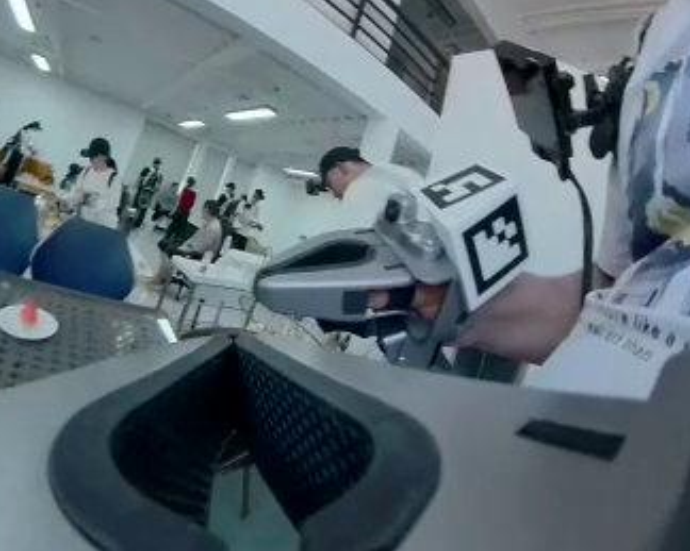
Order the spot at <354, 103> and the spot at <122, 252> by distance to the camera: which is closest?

The spot at <122, 252>

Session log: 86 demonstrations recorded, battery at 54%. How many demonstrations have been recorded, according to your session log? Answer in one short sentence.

The log says 86 demonstrations have been recorded.

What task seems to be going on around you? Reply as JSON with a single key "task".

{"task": "people using hand-held grippers and head-mounted gear, apparently to record manipulation demonstrations"}

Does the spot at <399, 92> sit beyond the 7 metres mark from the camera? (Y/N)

N

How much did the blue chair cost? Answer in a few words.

Can't tell from the photo.

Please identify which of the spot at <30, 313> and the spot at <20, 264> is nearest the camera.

The spot at <30, 313>

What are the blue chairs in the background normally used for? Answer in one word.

Sitting

